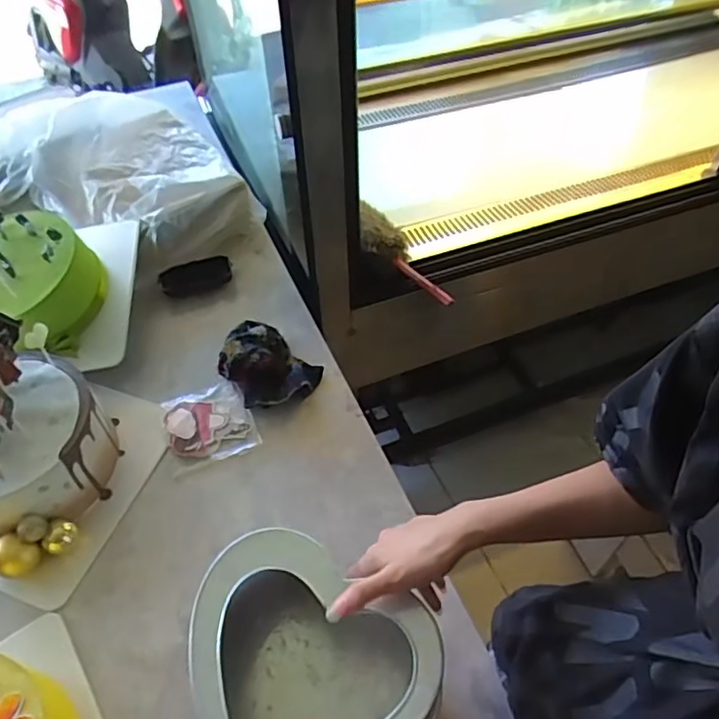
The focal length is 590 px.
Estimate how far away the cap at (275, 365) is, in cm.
79.5
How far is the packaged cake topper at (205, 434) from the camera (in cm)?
75.6
